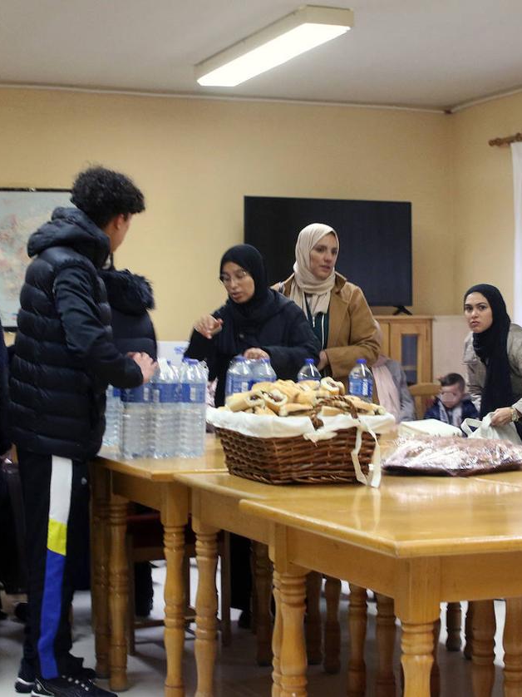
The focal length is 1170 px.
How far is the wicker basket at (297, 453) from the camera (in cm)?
281.6
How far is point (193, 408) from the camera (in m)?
3.680
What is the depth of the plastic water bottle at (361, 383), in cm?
438.7
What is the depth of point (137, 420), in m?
3.684
